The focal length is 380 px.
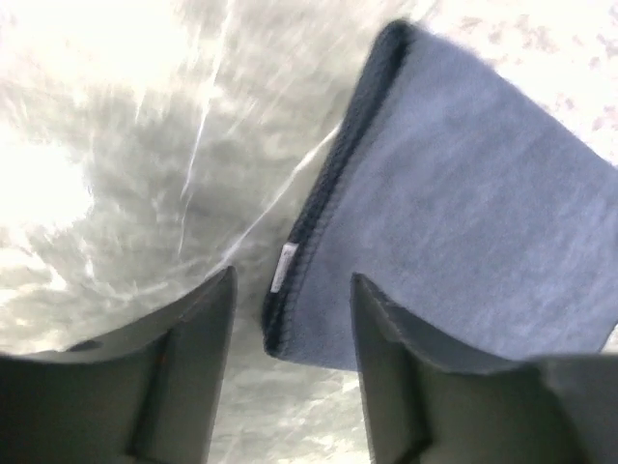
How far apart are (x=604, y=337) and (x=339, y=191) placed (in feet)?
1.024

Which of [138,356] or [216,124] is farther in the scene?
[216,124]

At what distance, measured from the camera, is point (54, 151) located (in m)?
0.131

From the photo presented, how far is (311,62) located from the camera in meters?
0.157

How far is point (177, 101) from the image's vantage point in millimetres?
142

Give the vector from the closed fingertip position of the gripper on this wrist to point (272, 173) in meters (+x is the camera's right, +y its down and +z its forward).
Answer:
(-0.009, -0.044, 0.016)

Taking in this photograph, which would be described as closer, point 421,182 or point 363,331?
point 363,331

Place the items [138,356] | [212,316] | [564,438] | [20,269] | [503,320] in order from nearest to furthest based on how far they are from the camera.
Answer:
[564,438] < [138,356] < [212,316] < [20,269] < [503,320]

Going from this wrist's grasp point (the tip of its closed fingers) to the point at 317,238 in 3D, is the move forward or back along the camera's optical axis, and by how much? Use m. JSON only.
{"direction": "forward", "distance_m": 0.028}

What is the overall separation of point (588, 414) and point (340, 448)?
0.787ft

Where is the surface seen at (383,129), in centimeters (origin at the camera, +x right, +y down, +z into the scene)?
(3.5, -4.8, 17.3)

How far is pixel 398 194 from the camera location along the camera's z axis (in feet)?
0.625

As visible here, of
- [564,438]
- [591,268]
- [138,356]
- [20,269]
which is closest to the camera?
[564,438]

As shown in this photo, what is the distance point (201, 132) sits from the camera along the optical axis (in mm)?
148

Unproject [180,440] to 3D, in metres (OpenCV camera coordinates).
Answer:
(-0.029, 0.047, 0.086)

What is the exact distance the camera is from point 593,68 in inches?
8.78

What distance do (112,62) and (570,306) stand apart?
339 millimetres

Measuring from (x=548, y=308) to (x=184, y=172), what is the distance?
277 mm

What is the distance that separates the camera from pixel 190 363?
0.304 feet

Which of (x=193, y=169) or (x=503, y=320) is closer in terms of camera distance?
(x=193, y=169)

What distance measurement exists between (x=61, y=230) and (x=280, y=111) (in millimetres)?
96

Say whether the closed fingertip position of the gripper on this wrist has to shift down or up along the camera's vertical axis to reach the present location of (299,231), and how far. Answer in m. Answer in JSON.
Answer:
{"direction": "up", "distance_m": 0.019}

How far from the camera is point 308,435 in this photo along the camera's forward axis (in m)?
0.223

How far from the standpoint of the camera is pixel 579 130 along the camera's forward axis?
9.24 inches

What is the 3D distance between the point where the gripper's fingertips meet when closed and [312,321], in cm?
5.6

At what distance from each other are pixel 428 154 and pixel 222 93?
0.104 m

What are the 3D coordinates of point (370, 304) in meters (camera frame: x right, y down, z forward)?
(0.018, 0.020, 0.108)
